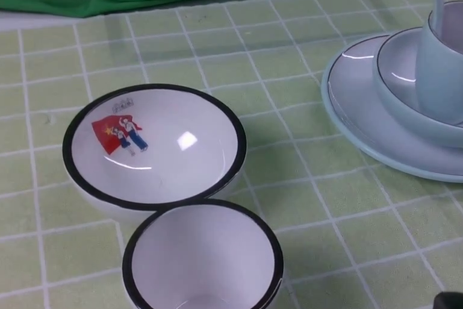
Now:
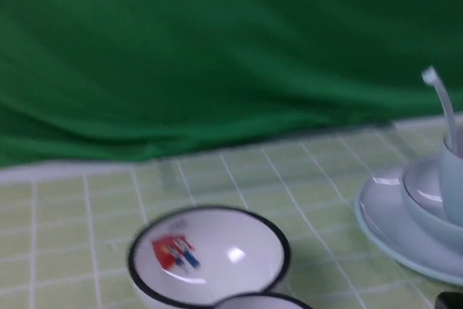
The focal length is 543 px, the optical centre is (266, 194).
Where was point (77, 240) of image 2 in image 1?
[10, 109]
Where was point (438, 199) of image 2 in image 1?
[412, 80]
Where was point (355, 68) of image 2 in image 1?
out of view
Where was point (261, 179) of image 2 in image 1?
[219, 45]
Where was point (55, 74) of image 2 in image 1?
out of view
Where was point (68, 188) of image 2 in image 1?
out of view
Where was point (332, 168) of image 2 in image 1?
[299, 35]
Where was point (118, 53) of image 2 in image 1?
out of view
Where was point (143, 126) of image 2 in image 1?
out of view
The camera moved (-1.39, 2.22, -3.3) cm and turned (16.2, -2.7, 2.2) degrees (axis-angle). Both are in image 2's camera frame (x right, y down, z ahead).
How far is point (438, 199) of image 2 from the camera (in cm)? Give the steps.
Same point in image 1: (412, 80)
Lens distortion: small
Without the rotation = (412, 80) rotated by (-16.2, 2.7, -2.2) degrees = (435, 229)
Shift in y = 229 − 199 = 30 px
Pixels from centre = 229 − 194 = 35 px
Depth = (focal length × move down − pixels from centre × move ahead) ÷ shift = (543 × 2.22 − 35 × (-3.3)) ÷ 30 = (1205.46 − (-115.5)) ÷ 30 = 1320.96 ÷ 30 = 44.0 cm
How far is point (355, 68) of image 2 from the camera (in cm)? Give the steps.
Same point in image 1: out of view, so can't triangulate
Estimated depth ≈ 62.8 cm
